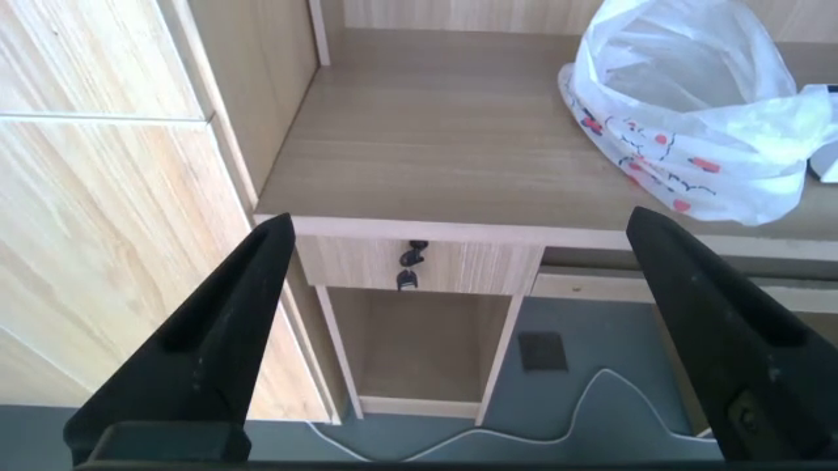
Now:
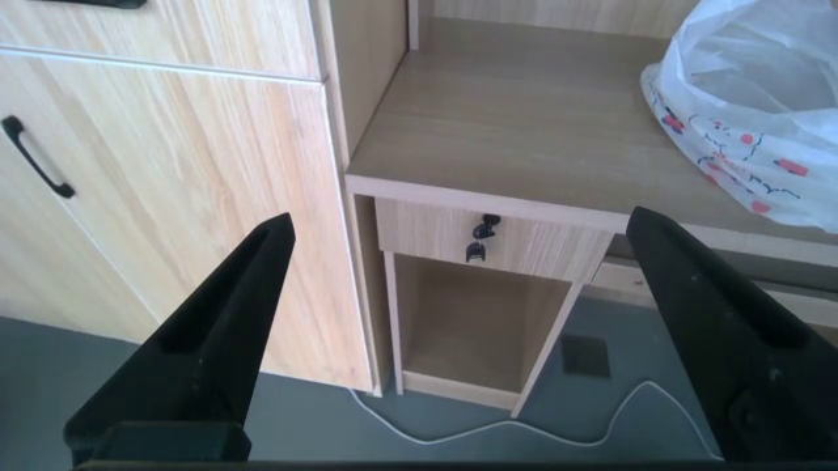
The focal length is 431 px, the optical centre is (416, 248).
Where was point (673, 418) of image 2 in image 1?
[631, 402]
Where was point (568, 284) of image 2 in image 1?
[509, 297]
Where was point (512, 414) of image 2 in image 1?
[476, 422]
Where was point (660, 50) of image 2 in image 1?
[574, 49]
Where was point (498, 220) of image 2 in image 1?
[425, 245]
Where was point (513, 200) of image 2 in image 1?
[439, 224]
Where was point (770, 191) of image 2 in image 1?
[688, 189]
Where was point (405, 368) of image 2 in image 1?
[360, 393]
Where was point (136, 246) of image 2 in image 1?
[34, 309]
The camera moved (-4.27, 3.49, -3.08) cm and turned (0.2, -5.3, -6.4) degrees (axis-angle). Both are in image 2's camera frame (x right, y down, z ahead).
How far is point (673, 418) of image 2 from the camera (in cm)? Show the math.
Same point in image 1: (631, 402)
Lens distortion: small
Corrected for the turn = (631, 402) rotated by (-0.2, 5.3, 6.4) degrees = (664, 438)
Parallax in y = 438 − 418 = 20 px
Pixels from centre = 438 − 248 = 190 px
Depth = (focal length × move down − pixels from centre × move ahead) ÷ parallax = (431 × 3.49 − 190 × (-3.08)) ÷ 20 = (1504.19 − (-585.2)) ÷ 20 = 2089.39 ÷ 20 = 104.5 cm
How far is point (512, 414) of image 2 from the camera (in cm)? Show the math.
Same point in image 1: (476, 422)
Lens distortion: small
Corrected for the turn = (476, 422) rotated by (-0.2, 5.3, 6.4) degrees = (497, 434)
Parallax in y = 434 − 414 = 20 px
Pixels from centre = 434 − 248 = 186 px
Depth = (focal length × move down − pixels from centre × move ahead) ÷ parallax = (431 × 3.49 − 186 × (-3.08)) ÷ 20 = (1504.19 − (-572.88)) ÷ 20 = 2077.07 ÷ 20 = 103.9 cm
